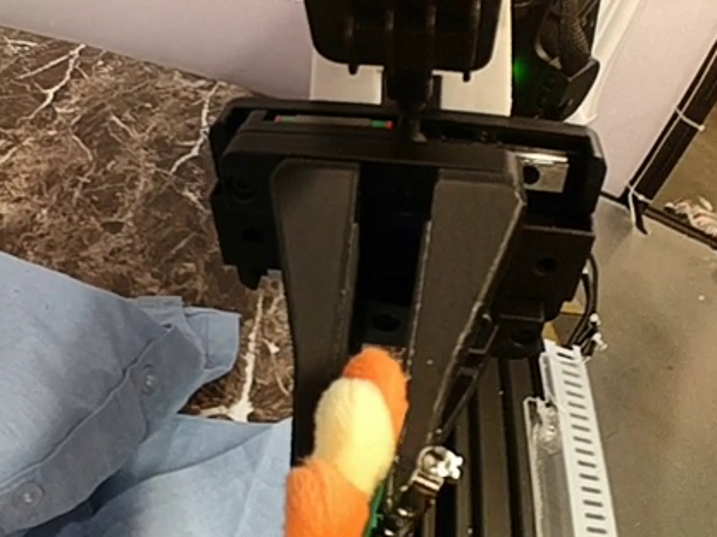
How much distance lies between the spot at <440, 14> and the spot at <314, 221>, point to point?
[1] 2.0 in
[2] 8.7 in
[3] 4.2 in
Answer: [1] 2.0 in
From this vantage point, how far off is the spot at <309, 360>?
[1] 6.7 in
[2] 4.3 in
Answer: [2] 4.3 in
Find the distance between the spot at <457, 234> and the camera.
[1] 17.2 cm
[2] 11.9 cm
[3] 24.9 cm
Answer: [2] 11.9 cm
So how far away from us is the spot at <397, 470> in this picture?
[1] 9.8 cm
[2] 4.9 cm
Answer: [1] 9.8 cm
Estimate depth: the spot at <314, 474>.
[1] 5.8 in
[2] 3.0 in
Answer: [2] 3.0 in
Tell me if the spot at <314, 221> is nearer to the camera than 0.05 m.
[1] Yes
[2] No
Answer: [2] No
